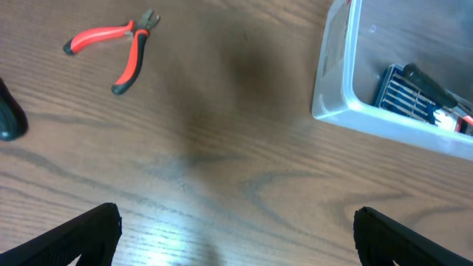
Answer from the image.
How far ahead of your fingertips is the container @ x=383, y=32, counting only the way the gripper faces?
About 0.292 m.
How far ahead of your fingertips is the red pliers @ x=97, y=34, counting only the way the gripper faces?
About 0.223 m.
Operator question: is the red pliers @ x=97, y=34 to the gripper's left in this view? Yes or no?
Yes.
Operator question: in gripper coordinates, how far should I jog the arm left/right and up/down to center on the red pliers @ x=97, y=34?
Left: 0.160 m, then up: 0.054 m.
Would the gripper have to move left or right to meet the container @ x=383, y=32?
Right.
